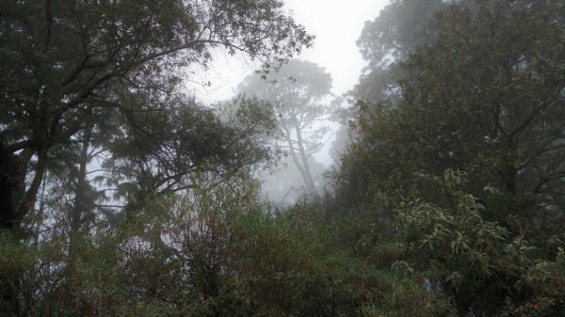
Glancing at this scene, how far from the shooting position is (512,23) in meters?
7.07

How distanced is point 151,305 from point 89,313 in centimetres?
74

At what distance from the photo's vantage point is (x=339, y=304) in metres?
4.64

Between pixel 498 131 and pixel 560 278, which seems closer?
pixel 560 278

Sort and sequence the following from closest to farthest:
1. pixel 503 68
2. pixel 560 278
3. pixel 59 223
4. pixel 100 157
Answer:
1. pixel 560 278
2. pixel 59 223
3. pixel 503 68
4. pixel 100 157

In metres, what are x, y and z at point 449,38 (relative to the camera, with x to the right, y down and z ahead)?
(3.45, -2.49, 7.56)

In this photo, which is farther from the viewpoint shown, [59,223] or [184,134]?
[184,134]

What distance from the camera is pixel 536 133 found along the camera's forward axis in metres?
7.36

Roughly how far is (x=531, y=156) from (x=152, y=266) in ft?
25.0

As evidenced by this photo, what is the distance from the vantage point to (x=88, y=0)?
22.5 feet

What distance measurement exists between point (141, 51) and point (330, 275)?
6.10 m

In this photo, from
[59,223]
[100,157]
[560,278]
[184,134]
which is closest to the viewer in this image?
[560,278]

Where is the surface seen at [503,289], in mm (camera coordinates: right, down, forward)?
(3152, 1869, 5227)

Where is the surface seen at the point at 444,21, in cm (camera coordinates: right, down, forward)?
(379, -320, 853)

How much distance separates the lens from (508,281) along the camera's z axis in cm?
505

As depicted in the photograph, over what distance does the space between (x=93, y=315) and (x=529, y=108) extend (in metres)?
8.28

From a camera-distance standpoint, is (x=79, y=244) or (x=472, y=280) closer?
(x=79, y=244)

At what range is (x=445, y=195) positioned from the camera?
18.9ft

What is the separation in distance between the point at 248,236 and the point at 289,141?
79.2 feet

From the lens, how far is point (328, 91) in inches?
1079

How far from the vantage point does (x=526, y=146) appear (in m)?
6.67

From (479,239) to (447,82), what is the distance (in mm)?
4149

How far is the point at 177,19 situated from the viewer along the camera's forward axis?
713 cm
